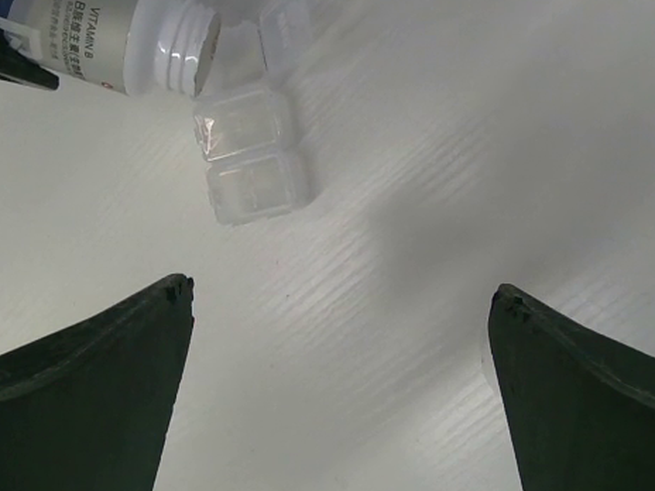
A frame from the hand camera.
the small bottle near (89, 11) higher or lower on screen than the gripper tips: Higher.
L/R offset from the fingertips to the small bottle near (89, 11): Left by 9cm.
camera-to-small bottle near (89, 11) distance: 19cm.
